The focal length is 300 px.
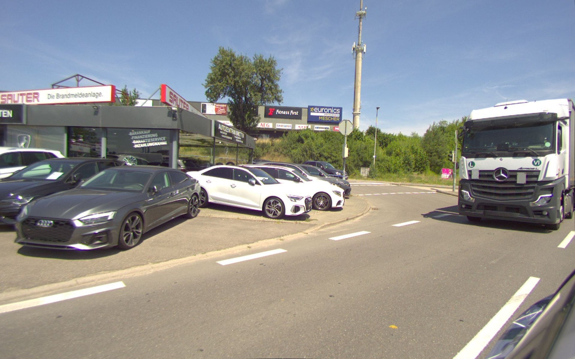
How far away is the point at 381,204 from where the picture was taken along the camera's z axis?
14871 millimetres

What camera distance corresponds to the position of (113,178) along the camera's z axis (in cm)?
641

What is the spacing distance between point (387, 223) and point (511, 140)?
17.9 ft

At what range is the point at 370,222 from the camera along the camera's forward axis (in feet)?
31.7

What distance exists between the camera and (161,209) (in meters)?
6.40

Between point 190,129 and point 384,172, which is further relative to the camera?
point 384,172

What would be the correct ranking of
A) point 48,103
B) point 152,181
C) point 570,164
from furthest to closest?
point 48,103 → point 570,164 → point 152,181

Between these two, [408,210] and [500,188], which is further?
[408,210]

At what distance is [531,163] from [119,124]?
1330cm

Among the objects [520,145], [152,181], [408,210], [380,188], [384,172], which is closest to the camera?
[152,181]

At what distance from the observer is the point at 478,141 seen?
1051 centimetres

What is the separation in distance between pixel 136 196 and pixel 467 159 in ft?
31.5

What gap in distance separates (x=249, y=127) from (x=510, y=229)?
3563cm

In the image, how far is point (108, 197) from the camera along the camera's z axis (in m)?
5.40

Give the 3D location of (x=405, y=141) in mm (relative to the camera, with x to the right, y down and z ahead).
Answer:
(21050, -5854, 51393)

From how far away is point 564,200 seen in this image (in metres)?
8.96

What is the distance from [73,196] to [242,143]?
12386 mm

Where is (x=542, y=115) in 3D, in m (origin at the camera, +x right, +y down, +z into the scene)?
(7.27, -1.64, 8.35)

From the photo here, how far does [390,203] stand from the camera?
15397 millimetres

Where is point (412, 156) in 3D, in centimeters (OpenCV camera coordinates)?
(1773, -259, 4091)

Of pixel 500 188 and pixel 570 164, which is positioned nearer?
pixel 500 188

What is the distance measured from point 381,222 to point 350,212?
1.64 meters

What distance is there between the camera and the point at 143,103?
12.4m
